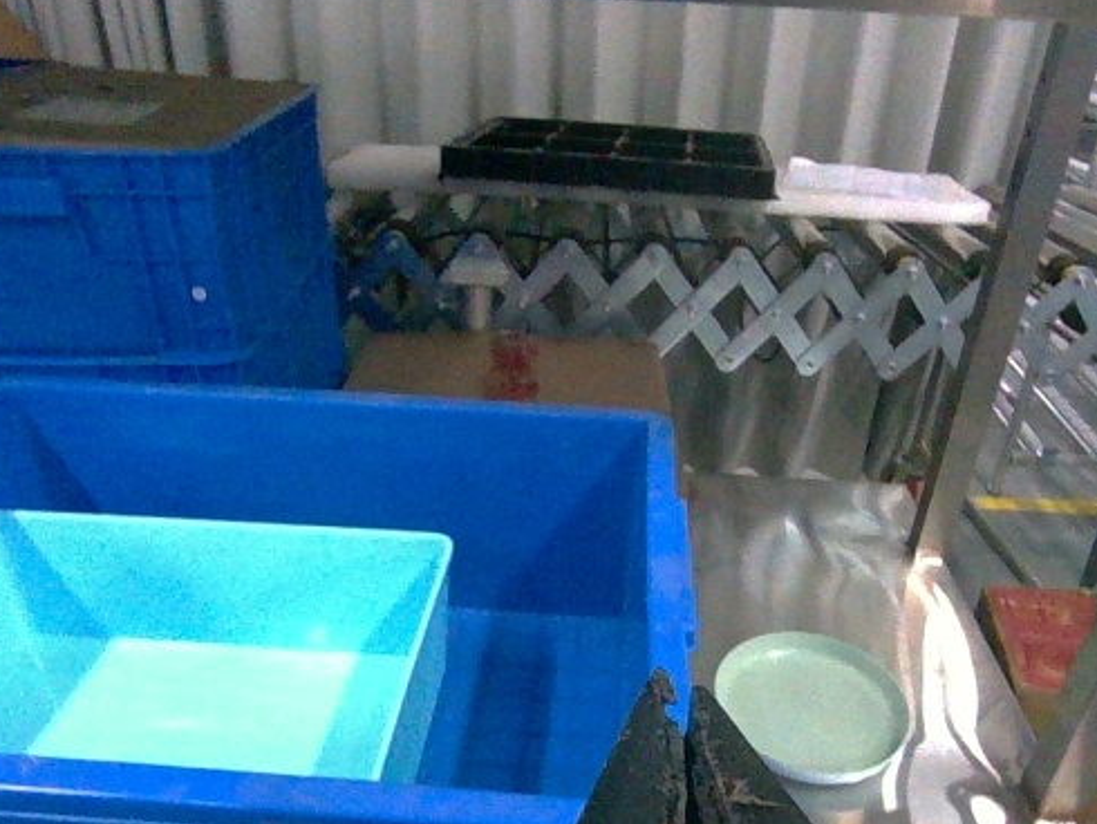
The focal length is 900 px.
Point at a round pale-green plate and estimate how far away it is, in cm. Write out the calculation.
Location: (816, 706)
Opposite edges: (762, 633), (872, 775)
Size in the image = √((872 - 762)² + (775 - 633)²) = 180 px
True size ≈ 18.0 cm
Depth = focal length · true size / size in the image = 900 · 18.0 / 180 = 90.0 cm
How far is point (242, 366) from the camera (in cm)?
73.2
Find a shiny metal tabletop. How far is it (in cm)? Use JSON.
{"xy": [842, 560], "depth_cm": 108.7}
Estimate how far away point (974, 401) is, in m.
0.966
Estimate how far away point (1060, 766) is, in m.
0.733
